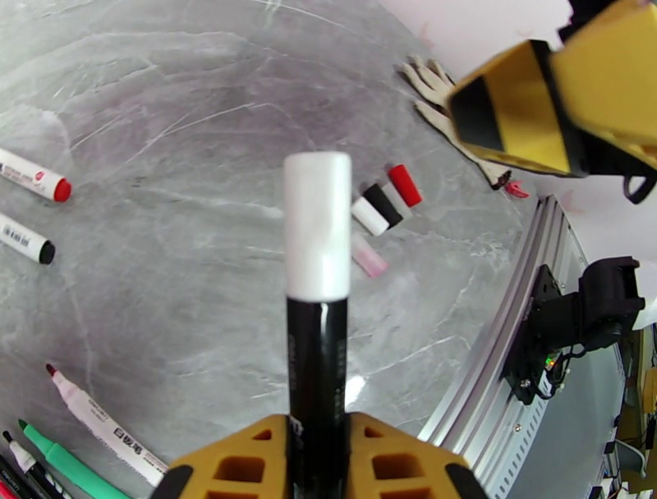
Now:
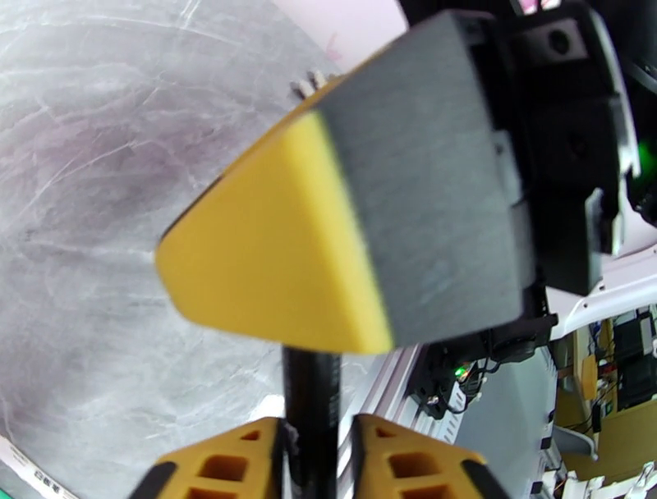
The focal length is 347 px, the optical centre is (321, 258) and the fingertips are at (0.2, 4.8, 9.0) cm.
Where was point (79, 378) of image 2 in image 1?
[185, 330]
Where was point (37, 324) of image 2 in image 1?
[142, 271]
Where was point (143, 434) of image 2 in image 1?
[249, 393]
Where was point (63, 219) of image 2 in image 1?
[178, 169]
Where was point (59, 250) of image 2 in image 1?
[173, 198]
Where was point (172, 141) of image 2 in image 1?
[289, 106]
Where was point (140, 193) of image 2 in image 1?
[261, 151]
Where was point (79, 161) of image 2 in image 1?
[194, 116]
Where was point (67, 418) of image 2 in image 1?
[165, 372]
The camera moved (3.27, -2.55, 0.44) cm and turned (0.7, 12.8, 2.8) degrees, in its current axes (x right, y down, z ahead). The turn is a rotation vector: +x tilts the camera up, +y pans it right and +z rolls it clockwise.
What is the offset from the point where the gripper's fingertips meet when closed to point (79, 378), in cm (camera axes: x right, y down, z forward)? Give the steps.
Match in image 1: (185, 330)
Lens distortion: too large to triangulate
Depth ~ 16.2 cm
Right of the camera ~ -15.1 cm
Down from the camera ~ 7.5 cm
Offset = (right, down, depth) - fingertips = (-15.1, 7.5, 16.2) - (0.2, 4.8, 9.0) = (-15.3, 2.7, 7.2) cm
Between the fingers? no
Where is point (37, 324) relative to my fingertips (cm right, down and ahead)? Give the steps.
Match in image 1: (142, 271)
Lens distortion: too large to triangulate
Depth ~ 15.3 cm
Right of the camera ~ -17.8 cm
Down from the camera ~ 4.1 cm
Offset = (right, down, depth) - fingertips = (-17.8, 4.1, 15.3) - (0.2, 4.8, 9.0) = (-18.0, -0.7, 6.3) cm
Between the fingers? no
